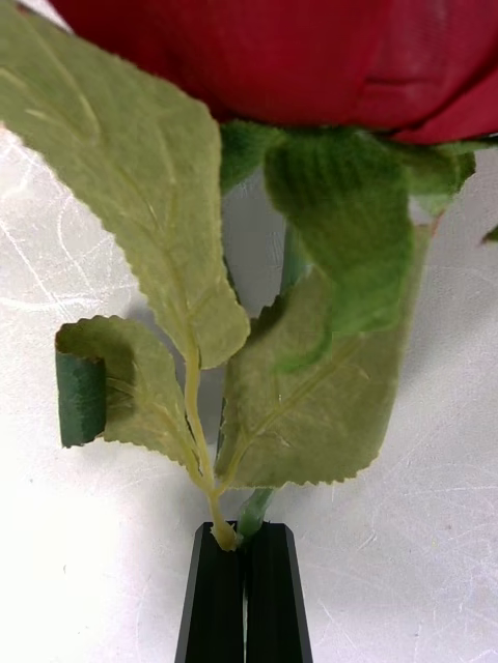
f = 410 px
[request] What's the distance to the surface at (457, 206) from the camera position, in centimeters?
[reply] 8.3
[request] camera to the surface at (248, 444) distance pls
(Unit: centimeters)
[reply] 8.1
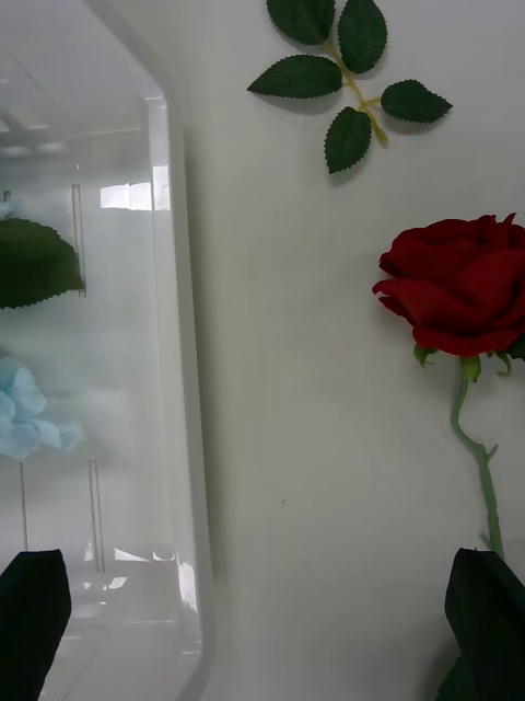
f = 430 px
[request] What's the distance to the surface at (391, 487) from the camera position, in centimeters?
[reply] 27.5
[request] camera to the surface at (78, 187) distance pls
(Unit: centimeters)
[reply] 27.7
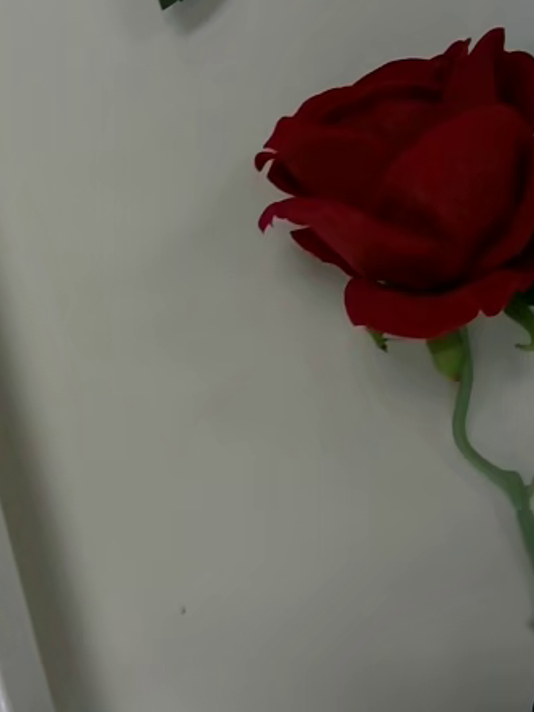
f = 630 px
[request] What's the distance to the surface at (92, 332) from the camera position, in centimeters?
[reply] 22.7
[request] camera to the surface at (528, 671) distance pls
(Unit: centimeters)
[reply] 22.8
